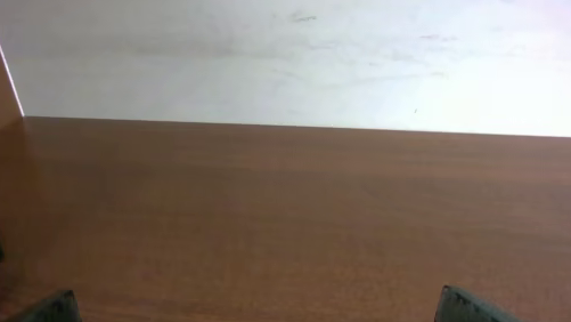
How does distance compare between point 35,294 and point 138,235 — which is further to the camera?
point 138,235

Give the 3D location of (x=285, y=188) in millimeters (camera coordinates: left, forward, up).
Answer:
(1, 460, -35)

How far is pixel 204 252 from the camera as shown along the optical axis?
0.353m

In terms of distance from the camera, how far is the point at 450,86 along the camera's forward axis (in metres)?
0.581

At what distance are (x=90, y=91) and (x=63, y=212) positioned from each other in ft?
0.968

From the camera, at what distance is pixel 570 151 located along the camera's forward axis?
0.563 metres

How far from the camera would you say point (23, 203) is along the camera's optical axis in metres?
0.417

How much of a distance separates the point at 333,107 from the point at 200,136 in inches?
8.65

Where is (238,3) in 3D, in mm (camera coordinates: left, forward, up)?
(69, 544, 228)

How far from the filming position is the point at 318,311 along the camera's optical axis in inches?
11.74

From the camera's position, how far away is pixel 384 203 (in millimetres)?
435

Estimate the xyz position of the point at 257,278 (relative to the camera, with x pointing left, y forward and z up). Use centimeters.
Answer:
(2.6, 32.7, -10.5)

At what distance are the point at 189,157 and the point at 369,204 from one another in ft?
0.854

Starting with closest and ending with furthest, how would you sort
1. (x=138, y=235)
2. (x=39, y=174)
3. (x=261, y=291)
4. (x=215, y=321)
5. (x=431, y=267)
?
(x=215, y=321) < (x=261, y=291) < (x=431, y=267) < (x=138, y=235) < (x=39, y=174)

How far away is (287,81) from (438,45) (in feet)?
0.735

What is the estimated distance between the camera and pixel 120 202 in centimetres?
42.4

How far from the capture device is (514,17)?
532 mm

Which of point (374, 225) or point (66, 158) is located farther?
point (66, 158)

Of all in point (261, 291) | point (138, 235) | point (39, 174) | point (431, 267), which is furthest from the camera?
point (39, 174)

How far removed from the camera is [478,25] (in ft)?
1.769

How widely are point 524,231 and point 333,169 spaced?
0.730 feet

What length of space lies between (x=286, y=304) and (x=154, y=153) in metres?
0.328
